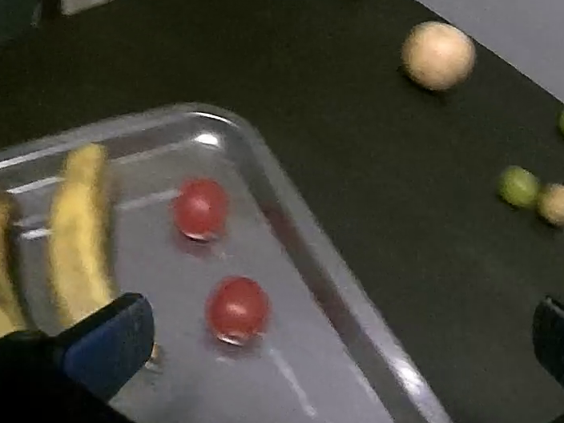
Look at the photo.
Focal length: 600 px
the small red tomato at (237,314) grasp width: 3.1 centimeters
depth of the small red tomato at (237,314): 26.4 centimeters
